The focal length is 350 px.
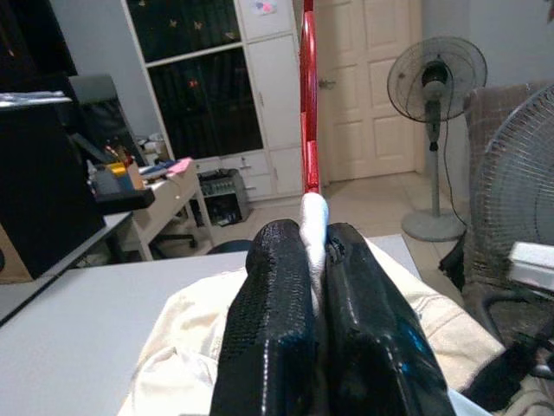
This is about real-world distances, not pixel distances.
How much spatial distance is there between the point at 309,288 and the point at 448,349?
39.1 centimetres

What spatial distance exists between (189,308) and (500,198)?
0.622 metres

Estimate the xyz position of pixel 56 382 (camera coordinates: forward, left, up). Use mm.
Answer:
(477, 307, -241)

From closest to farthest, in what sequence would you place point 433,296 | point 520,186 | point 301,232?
point 301,232, point 433,296, point 520,186

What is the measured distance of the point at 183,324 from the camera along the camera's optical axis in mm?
490

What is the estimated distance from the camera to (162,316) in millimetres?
504

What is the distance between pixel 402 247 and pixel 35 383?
600 millimetres

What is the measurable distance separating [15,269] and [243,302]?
911 millimetres

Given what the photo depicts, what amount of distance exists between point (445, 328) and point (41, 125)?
945mm

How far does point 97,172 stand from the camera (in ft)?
3.608

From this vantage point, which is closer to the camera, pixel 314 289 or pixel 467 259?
pixel 314 289

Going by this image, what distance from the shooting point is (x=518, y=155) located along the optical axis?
0.638 m

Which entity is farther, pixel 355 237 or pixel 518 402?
pixel 518 402

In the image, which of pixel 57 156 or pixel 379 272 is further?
pixel 57 156

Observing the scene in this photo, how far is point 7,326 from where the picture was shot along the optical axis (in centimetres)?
64.1

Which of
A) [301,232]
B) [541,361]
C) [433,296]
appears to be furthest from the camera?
[433,296]

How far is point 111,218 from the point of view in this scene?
1033 millimetres

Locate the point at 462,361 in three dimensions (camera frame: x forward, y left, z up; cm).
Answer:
(36.4, -19.4, -16.2)

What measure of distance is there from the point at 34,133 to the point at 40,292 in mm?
370

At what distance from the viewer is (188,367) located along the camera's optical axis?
32.6cm

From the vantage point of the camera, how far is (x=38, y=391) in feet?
1.544

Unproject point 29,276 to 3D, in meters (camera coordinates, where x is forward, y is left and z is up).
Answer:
(0.762, 0.549, -0.150)

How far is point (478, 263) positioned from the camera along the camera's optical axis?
0.910 meters
